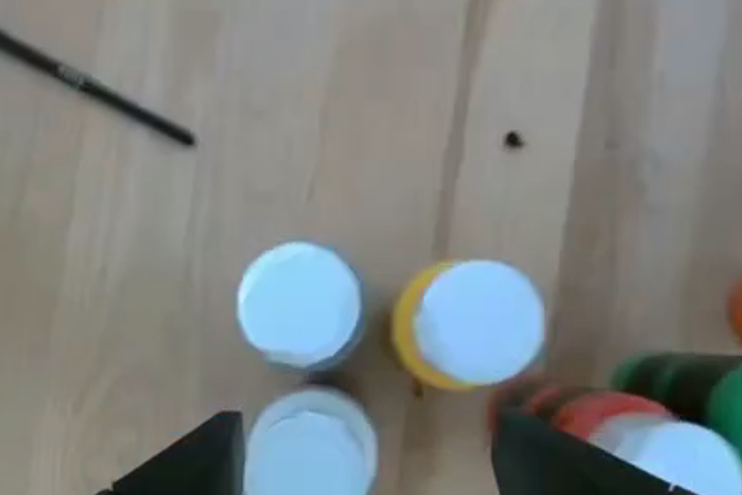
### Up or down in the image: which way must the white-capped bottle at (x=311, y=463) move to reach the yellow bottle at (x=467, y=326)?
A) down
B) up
B) up

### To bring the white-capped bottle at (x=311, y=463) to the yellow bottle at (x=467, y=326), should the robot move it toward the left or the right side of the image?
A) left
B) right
B) right

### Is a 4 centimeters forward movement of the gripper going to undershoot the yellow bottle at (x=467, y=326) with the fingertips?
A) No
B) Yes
A) No

